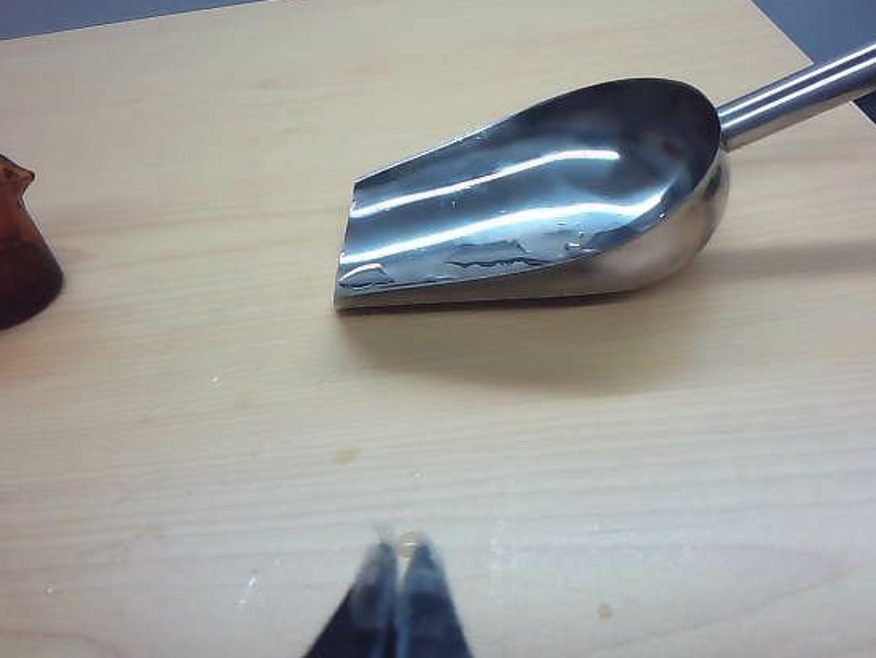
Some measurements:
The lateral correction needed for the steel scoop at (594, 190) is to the right.
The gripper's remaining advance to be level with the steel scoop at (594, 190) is 0.224 m.
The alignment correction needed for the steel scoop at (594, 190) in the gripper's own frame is 0.056 m right and 0.052 m down.
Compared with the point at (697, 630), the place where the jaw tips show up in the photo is higher.
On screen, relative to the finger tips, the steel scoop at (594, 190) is higher.
